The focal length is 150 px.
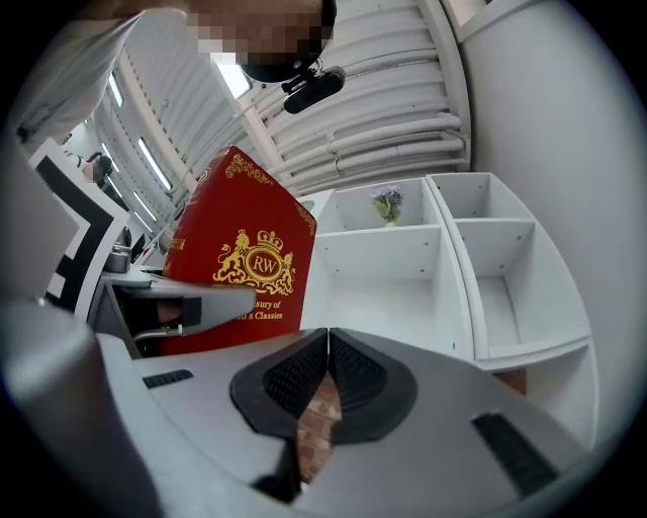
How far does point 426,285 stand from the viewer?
477 mm

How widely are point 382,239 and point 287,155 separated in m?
1.768

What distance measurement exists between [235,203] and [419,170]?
4.440 feet

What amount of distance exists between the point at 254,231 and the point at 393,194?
0.534m

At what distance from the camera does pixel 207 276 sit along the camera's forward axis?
0.370 ft

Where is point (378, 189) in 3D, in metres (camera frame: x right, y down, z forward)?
(0.206, -0.262, 0.556)

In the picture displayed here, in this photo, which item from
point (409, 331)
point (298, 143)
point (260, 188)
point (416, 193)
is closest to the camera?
point (260, 188)

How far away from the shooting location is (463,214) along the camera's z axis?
528mm

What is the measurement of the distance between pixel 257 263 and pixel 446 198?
0.718m

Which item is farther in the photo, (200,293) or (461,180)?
(461,180)

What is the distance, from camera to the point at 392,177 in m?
1.124

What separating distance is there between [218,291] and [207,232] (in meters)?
0.055

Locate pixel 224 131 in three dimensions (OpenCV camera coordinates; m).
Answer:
(-1.332, -1.652, 1.457)

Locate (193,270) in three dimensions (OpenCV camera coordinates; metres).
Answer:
(-0.110, 0.012, 0.103)

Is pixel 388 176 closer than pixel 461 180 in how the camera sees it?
No

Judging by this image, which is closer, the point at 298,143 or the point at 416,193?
the point at 416,193

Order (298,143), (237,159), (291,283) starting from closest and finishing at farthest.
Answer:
1. (237,159)
2. (291,283)
3. (298,143)

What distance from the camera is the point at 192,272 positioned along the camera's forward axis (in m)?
0.103

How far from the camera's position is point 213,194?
118 millimetres

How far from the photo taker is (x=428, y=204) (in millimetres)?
457

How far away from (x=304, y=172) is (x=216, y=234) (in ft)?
4.675

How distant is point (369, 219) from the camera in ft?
2.371

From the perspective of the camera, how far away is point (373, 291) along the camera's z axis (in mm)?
545
